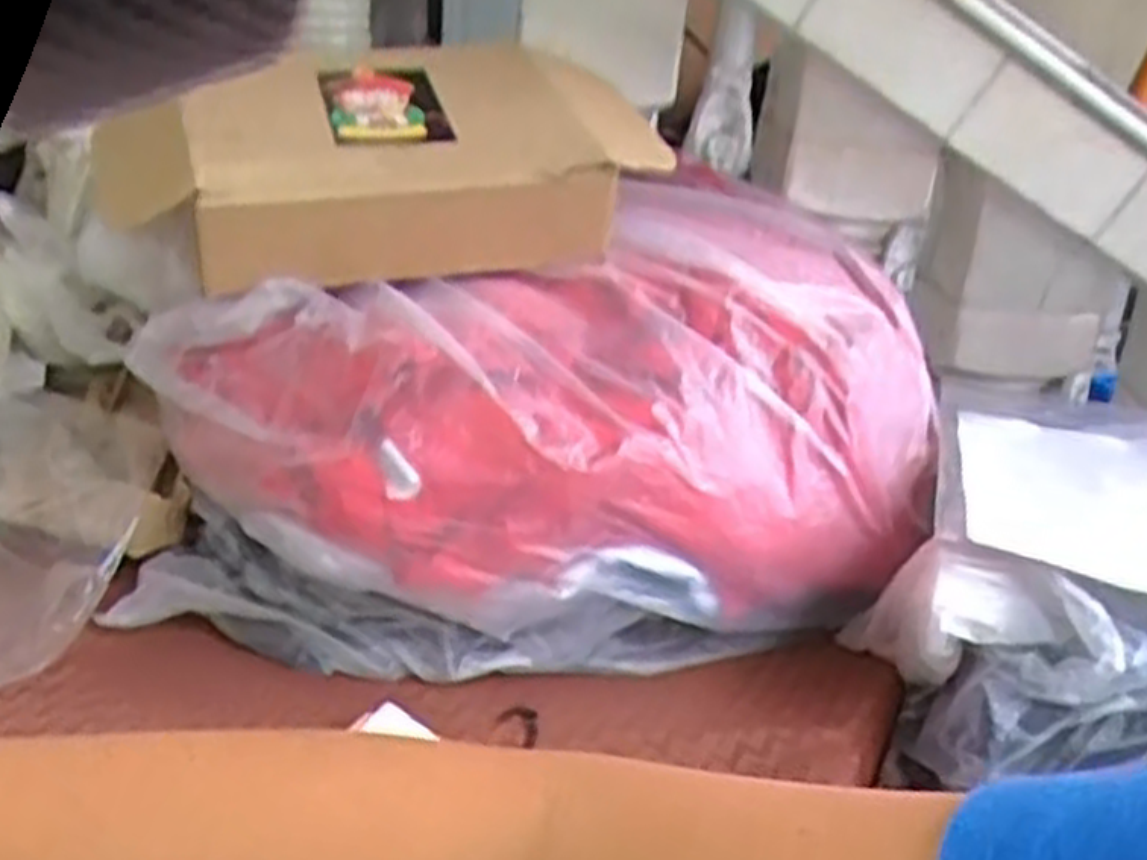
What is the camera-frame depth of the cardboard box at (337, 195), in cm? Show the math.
Edge pixels: (93, 199), (675, 155)
Real span across the view: about 40.5 cm
Span in pixels = sqrt((675 - 93)^2 + (199 - 155)^2) = 584 px
Focal length: about 1180 px
Depth = focal length * real span / span in pixels = 1180 * 40.5 / 584 = 81.8 cm
